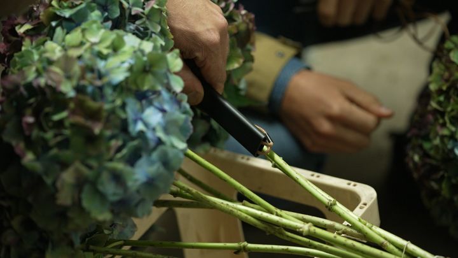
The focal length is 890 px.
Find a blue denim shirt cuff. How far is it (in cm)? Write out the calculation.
Position in the image: (284, 83)
Edges: (269, 110), (298, 58)
Apparent span = sqrt((298 - 269)**2 + (110 - 58)**2) = 60 px
Real span ~ 8.9 cm
Distance = focal length * real span / apparent span = 890 * 8.9 / 60 = 132.0 cm
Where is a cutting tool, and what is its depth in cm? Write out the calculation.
Position in the image: (231, 118)
Edges: (186, 61), (264, 153)
Apparent span = sqrt((264 - 186)**2 + (153 - 61)**2) = 121 px
Real span ~ 12.5 cm
Distance = focal length * real span / apparent span = 890 * 12.5 / 121 = 91.9 cm
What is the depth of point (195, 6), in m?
0.944
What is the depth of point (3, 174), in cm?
80.1
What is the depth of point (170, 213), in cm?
117.6
